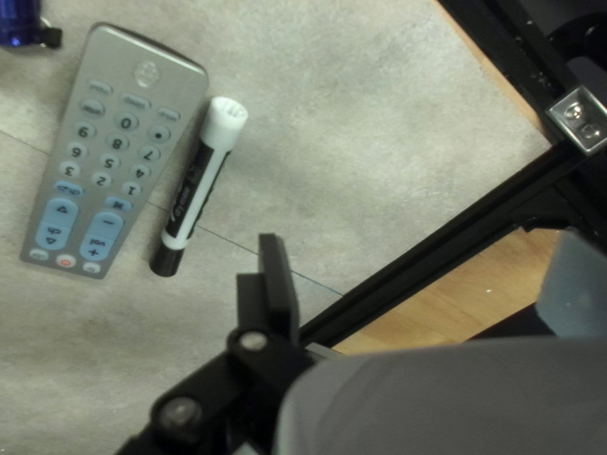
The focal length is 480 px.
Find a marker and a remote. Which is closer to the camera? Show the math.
Marker: at (227, 113), depth ≈ 21.6 cm
Remote: at (139, 85), depth ≈ 18.9 cm
Compare the depths: 18.9 < 21.6
Closer: remote
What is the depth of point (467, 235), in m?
0.293
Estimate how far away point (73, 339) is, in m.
0.364
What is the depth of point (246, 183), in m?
0.266
